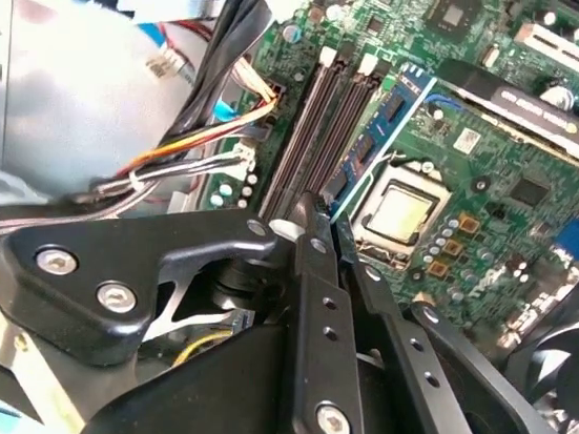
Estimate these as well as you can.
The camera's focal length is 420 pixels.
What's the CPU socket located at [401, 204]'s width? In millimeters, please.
47 mm
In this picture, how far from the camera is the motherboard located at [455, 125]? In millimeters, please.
242 mm
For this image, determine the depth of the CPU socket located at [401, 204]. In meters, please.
0.262 m
